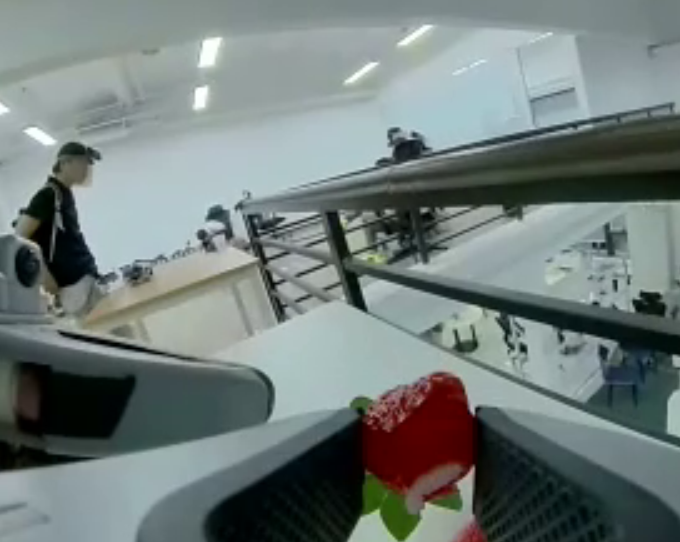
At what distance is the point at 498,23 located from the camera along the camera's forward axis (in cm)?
313.3

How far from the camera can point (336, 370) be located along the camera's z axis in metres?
0.569

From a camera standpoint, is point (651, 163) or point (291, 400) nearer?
point (651, 163)

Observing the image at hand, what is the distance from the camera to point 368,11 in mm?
2631

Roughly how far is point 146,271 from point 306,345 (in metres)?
1.863

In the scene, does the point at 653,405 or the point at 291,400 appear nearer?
the point at 291,400

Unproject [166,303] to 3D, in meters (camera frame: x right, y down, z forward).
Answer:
(-0.753, 0.146, 1.626)

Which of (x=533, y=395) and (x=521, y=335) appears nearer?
(x=533, y=395)

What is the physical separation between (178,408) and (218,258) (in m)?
2.163

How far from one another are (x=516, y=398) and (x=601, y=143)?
0.931 feet

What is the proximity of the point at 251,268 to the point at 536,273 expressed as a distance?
2.850 metres

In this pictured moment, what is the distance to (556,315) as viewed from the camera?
457 millimetres

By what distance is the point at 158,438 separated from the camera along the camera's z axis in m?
0.121

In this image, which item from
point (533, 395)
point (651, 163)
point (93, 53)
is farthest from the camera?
point (93, 53)

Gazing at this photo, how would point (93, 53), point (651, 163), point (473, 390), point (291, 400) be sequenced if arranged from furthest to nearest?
point (93, 53) → point (291, 400) → point (473, 390) → point (651, 163)

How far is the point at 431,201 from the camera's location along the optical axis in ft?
1.961

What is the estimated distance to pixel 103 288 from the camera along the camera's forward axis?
6.811ft

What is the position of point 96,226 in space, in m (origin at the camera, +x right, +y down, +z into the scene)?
(-4.606, -0.747, 6.723)

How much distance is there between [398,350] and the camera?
1.859ft

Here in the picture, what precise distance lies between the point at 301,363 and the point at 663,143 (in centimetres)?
57.8

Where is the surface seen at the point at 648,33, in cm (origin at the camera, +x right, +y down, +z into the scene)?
(497.7, -394.0, 414.3)

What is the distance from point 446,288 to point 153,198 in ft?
24.478

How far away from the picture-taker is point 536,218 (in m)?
3.407
